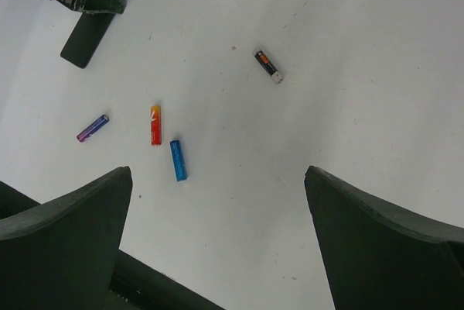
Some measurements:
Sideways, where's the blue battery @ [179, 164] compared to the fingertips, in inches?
That's 1.6 in to the left.
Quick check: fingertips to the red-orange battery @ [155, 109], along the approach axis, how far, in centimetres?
I'd say 15.5 cm.
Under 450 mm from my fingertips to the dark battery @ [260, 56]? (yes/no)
Yes.
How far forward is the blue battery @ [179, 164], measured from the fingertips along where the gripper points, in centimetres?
About 9.7 cm, forward only.
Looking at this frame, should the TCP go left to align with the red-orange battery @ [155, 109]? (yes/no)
Yes.
